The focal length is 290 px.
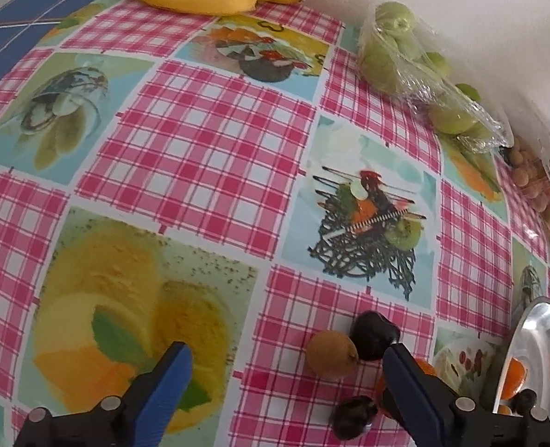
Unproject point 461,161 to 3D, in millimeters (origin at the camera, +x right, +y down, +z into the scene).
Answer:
(192, -72, 247)

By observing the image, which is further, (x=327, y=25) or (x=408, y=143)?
(x=327, y=25)

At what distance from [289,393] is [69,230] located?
15.0 centimetres

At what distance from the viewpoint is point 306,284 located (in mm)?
155

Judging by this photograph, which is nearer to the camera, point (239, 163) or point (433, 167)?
point (239, 163)

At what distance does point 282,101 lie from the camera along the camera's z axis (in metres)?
0.199

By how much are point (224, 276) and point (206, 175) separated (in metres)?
0.060

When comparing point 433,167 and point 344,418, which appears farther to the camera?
point 433,167

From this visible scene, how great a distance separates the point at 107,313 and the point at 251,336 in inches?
2.99

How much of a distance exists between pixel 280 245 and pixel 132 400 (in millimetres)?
112

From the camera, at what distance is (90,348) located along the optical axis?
0.111 meters

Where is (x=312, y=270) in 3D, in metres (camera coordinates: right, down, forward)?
(0.022, 0.026, 0.159)

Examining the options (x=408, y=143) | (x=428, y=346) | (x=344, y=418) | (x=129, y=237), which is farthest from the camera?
(x=408, y=143)

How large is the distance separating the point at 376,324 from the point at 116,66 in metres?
0.255

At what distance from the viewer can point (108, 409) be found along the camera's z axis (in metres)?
0.059

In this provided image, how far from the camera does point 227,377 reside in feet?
0.411

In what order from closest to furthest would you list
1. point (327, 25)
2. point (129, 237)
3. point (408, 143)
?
point (129, 237) < point (408, 143) < point (327, 25)

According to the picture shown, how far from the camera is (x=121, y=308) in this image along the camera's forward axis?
0.404 feet

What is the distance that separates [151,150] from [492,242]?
0.303 meters

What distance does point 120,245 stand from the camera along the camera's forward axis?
134 millimetres

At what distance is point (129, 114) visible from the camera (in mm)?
162

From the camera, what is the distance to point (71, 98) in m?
0.156

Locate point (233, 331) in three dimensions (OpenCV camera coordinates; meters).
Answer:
(-0.021, 0.054, 0.135)
